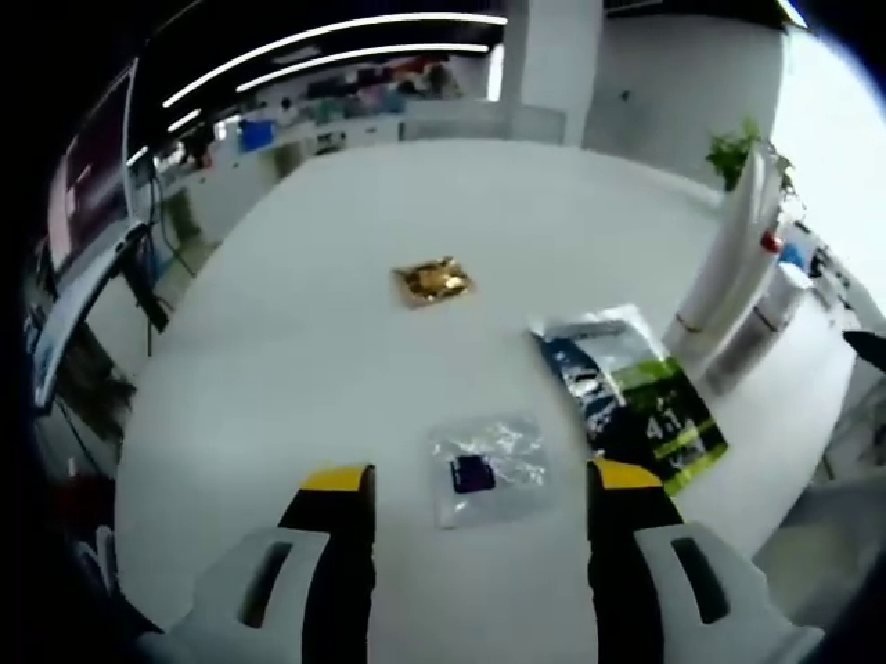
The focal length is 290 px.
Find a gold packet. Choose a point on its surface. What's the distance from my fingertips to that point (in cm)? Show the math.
Where the fingertips would meet: pixel (464, 453), depth ≈ 12.4 cm
Gold packet: pixel (429, 282), depth ≈ 25.9 cm
Forward = object depth - fingertip depth = 25.9 - 12.4 = 13.5 cm
Right of the fingertips ≈ -3.4 cm
Down from the fingertips ≈ -10.2 cm
Straight-line distance = √(forward² + right² + down²) = √(13.5² + (-3.4)² + (-10.2)²) = 17.3 cm
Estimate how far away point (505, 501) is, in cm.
13.9
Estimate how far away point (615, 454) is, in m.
0.151
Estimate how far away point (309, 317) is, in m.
0.226
